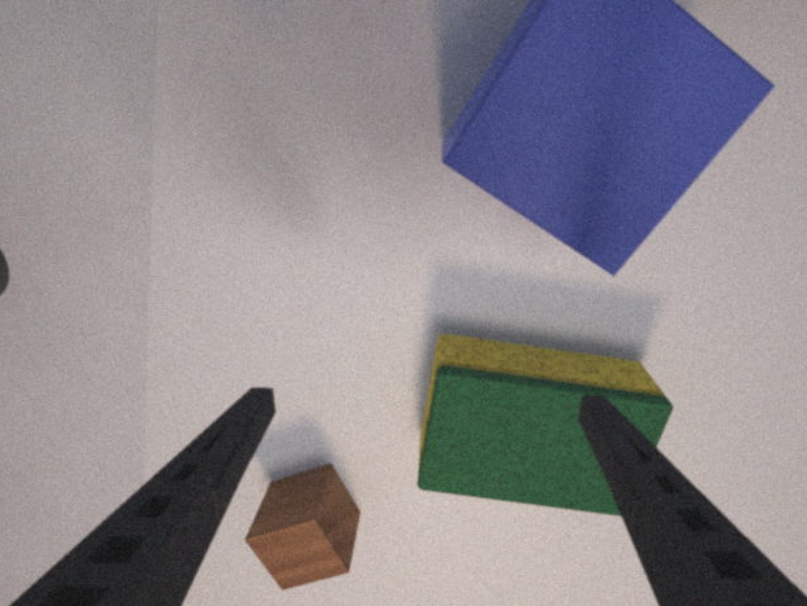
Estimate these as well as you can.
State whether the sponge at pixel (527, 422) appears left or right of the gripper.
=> Right, no doubt.
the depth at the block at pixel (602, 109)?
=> Roughly 112 mm.
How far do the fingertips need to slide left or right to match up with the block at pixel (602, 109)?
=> 41 mm to the right, approximately.
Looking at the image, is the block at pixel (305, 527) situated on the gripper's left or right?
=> The answer is left.
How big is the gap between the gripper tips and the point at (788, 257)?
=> About 162 mm.
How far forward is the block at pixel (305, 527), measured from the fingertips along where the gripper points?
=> Looks like 52 mm.
